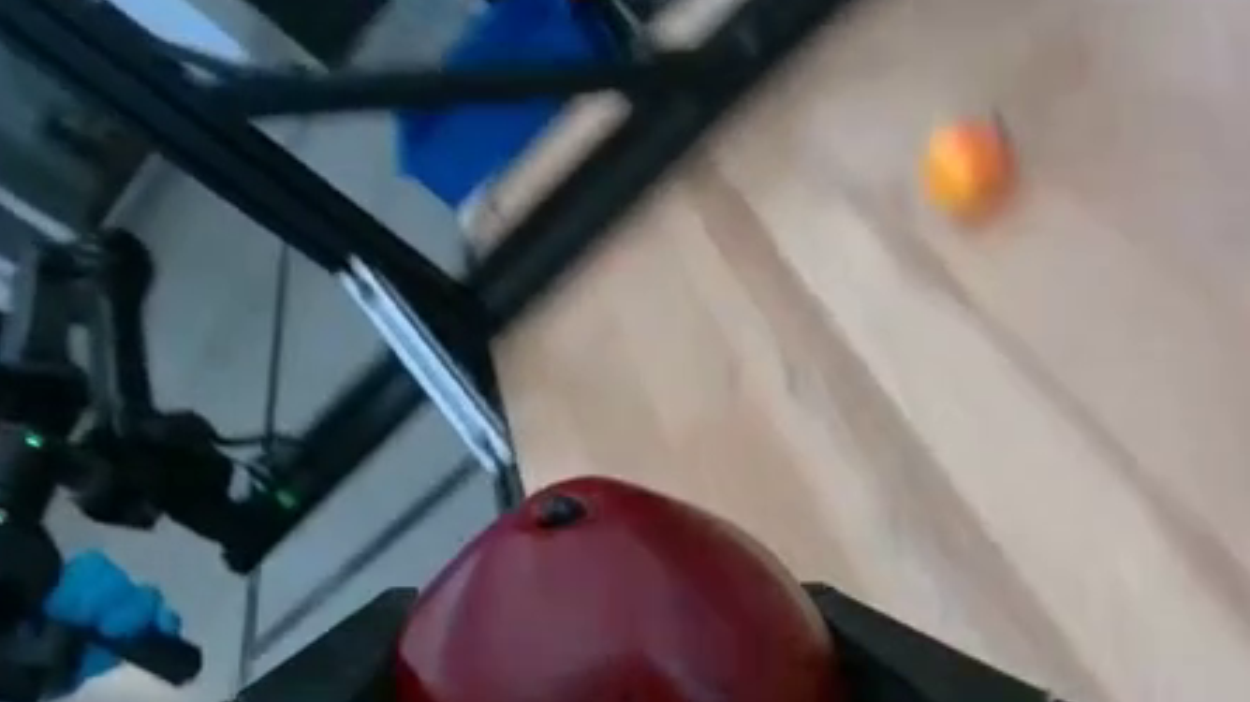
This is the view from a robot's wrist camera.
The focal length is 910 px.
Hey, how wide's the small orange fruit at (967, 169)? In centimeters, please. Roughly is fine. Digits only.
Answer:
3
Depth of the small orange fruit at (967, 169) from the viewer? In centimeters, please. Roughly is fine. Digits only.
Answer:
36
